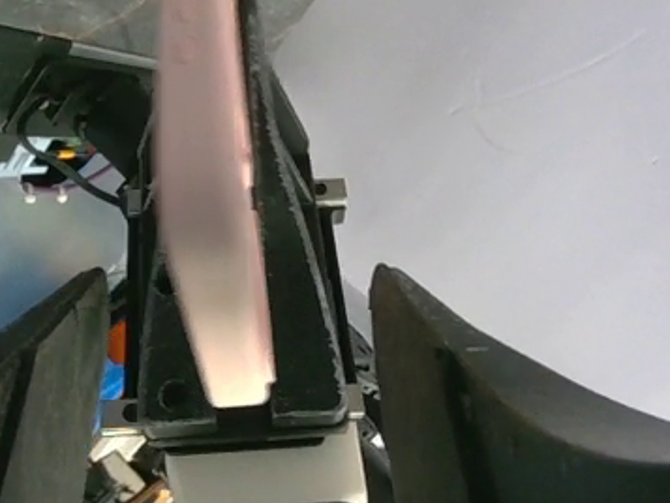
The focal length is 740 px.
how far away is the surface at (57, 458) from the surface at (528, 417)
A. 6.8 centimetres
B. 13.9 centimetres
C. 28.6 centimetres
A. 6.8 centimetres
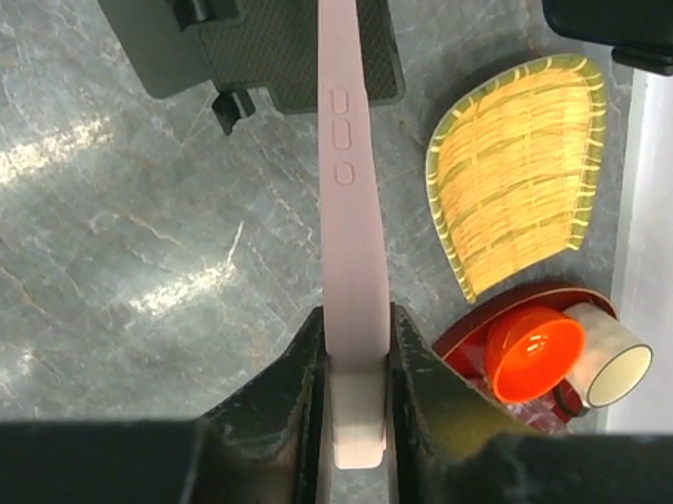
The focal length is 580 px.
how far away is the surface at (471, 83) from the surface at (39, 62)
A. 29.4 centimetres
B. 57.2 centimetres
A. 29.4 centimetres
